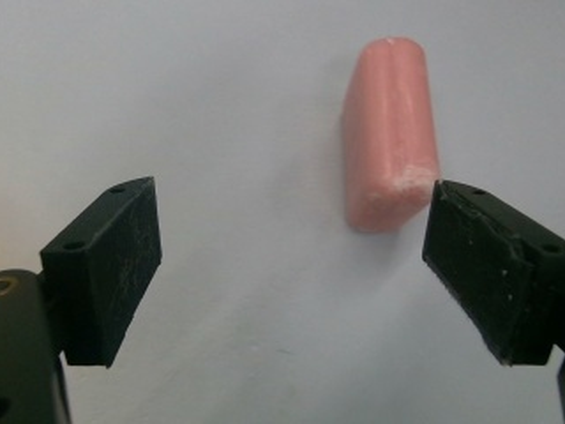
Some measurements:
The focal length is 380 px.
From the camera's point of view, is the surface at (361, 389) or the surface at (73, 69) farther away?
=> The surface at (73, 69).
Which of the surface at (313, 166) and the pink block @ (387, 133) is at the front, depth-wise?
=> The pink block @ (387, 133).
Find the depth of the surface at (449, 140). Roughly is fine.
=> Approximately 0.22 m.
